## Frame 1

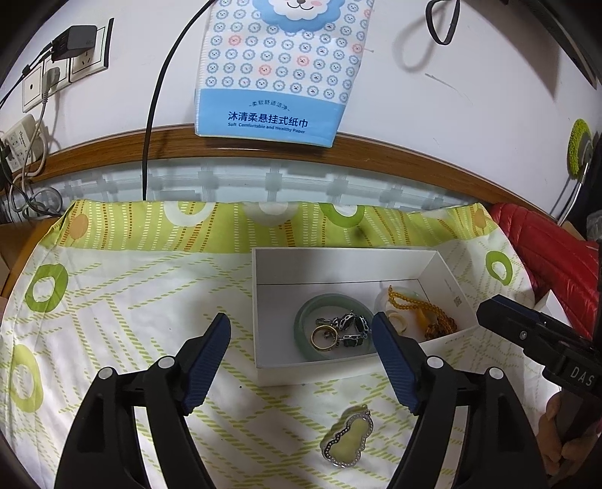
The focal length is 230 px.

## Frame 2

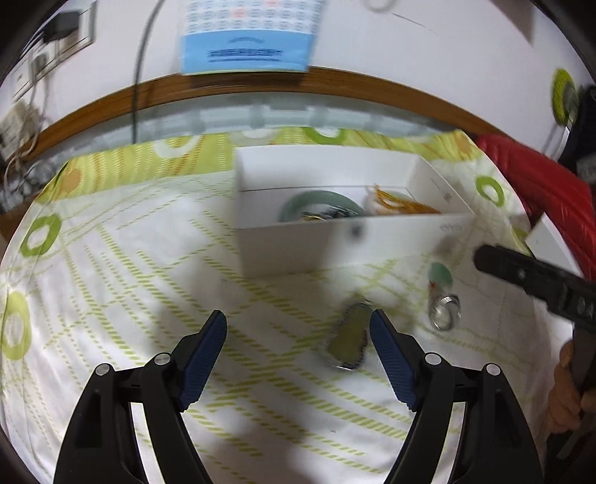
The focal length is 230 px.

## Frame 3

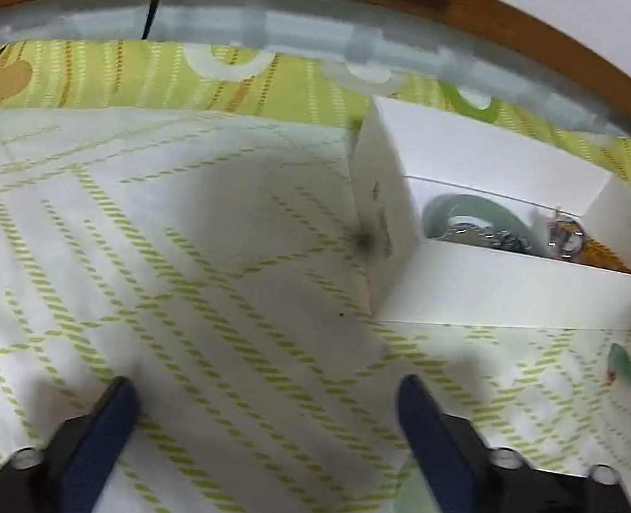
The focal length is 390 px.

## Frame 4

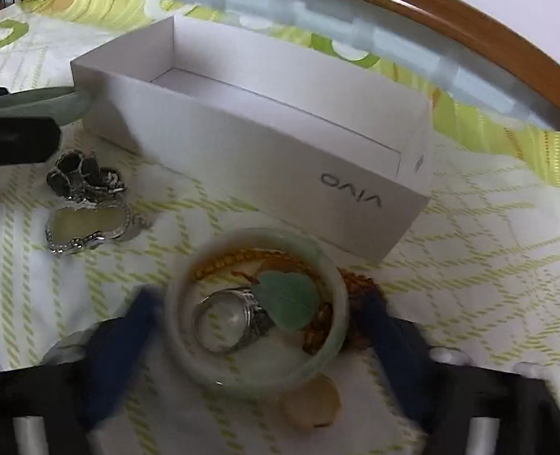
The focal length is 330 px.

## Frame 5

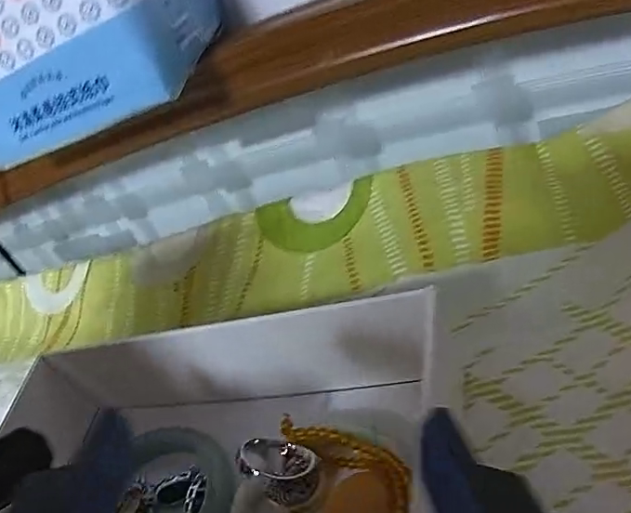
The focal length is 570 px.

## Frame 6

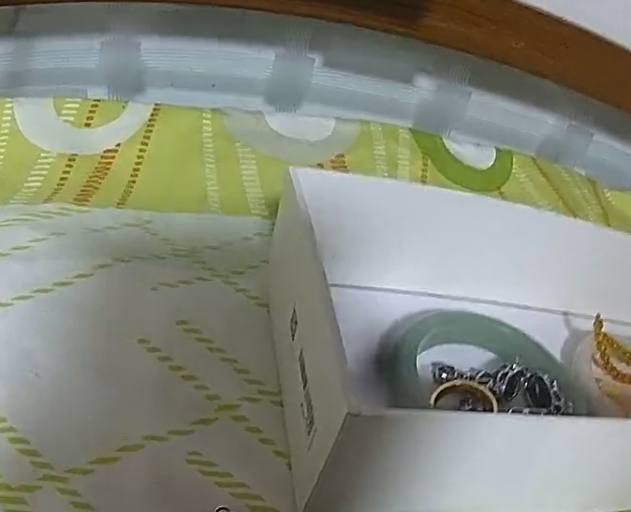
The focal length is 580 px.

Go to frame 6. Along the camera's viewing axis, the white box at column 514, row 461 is 4.8 inches out.
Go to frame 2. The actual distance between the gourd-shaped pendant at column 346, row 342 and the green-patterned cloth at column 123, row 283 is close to 6.1 inches.
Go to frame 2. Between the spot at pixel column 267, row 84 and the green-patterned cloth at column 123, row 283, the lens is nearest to the green-patterned cloth at column 123, row 283.
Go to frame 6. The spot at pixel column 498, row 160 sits 12.0 inches from the camera.
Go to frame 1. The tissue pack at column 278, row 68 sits 6.2 inches from the camera.
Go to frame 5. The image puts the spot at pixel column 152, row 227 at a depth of 17.0 inches.
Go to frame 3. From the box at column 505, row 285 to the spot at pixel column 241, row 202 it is 4.6 inches.
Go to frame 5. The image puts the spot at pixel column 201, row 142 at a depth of 14.5 inches.
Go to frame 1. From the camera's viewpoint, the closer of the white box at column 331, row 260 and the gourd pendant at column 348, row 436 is the gourd pendant.
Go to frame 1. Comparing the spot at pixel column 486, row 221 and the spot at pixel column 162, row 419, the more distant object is the spot at pixel column 486, row 221.
